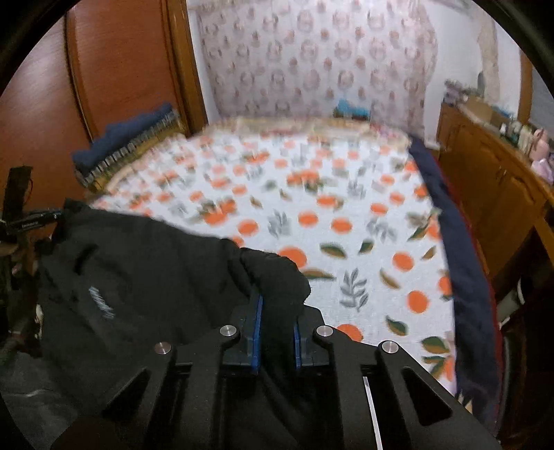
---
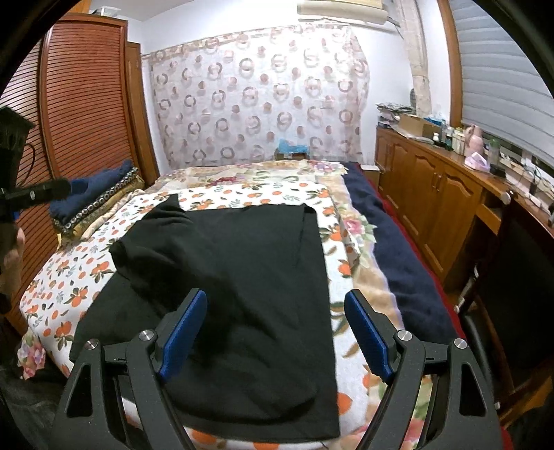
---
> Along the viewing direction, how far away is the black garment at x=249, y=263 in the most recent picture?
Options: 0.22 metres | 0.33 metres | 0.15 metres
0.22 metres
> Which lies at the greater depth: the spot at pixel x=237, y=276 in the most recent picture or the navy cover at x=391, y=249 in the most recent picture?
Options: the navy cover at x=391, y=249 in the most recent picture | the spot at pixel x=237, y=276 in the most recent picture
the navy cover at x=391, y=249 in the most recent picture
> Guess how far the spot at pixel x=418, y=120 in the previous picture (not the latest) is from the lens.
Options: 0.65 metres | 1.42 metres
1.42 metres
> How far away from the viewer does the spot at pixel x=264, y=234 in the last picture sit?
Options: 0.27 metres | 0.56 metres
0.27 metres
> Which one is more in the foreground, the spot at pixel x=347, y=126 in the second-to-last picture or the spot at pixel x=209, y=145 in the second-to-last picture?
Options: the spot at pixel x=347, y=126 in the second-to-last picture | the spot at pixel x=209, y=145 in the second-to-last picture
the spot at pixel x=209, y=145 in the second-to-last picture
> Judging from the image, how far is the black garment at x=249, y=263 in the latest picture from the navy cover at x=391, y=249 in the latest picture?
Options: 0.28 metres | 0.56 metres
0.56 metres
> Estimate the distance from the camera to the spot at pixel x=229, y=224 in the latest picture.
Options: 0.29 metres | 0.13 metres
0.29 metres
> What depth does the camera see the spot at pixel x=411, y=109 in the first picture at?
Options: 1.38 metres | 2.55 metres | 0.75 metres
1.38 metres
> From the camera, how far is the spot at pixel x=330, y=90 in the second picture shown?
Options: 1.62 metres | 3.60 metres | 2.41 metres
1.62 metres
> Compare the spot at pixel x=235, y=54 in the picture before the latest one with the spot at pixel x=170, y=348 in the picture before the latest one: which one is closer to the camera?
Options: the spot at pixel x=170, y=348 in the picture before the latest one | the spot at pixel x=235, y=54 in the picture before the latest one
the spot at pixel x=170, y=348 in the picture before the latest one
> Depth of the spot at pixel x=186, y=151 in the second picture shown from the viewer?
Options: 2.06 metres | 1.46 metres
2.06 metres
